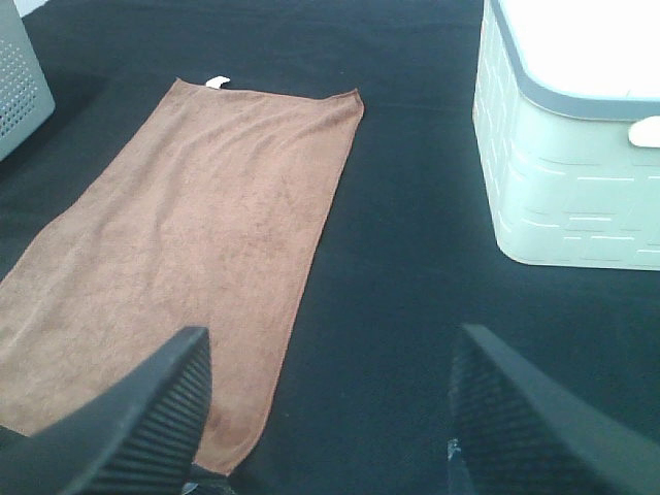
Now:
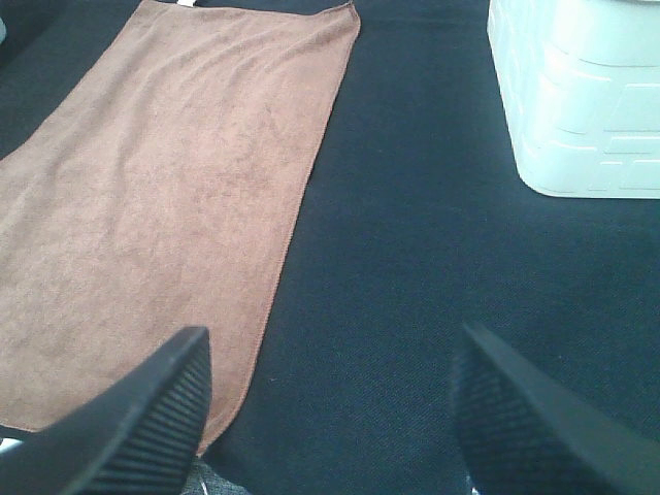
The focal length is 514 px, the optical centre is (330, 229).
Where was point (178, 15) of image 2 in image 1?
[206, 96]
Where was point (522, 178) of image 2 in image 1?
[500, 248]
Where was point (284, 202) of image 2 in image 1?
[297, 262]
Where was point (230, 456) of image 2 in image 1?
[251, 477]
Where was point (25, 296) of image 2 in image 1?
[75, 339]
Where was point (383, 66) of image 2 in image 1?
[383, 146]
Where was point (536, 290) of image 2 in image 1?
[511, 343]
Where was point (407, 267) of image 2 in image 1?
[402, 321]
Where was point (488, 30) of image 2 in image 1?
[473, 118]
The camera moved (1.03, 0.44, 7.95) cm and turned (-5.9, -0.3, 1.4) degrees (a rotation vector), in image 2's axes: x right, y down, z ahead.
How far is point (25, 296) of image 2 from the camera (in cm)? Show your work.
In image 1: (75, 339)
Lens distortion: small
With the camera's turn undone = (75, 339) rotated by (5.9, 0.3, -1.4) degrees = (85, 290)
Parallax in x = 85 − 25 = 60 px
Pixels from centre = 85 − 330 = -245 px
Depth = (focal length × move right − pixels from centre × move ahead) ÷ parallax = (514 × 1.03 − (-245) × 7.95) ÷ 60 = (529.42 − (-1947.75)) ÷ 60 = 2477.17 ÷ 60 = 41.3 cm
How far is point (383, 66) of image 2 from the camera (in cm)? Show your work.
In image 1: (383, 146)
Lens distortion: small
With the camera's turn undone = (383, 146) rotated by (5.9, 0.3, -1.4) degrees = (384, 89)
Parallax in y = 89 − 66 = 23 px
Pixels from centre = 89 − 229 = -140 px
Depth = (focal length × move down − pixels from centre × move ahead) ÷ parallax = (514 × 0.44 − (-140) × 7.95) ÷ 23 = (226.16 − (-1113)) ÷ 23 = 1339.16 ÷ 23 = 58.2 cm
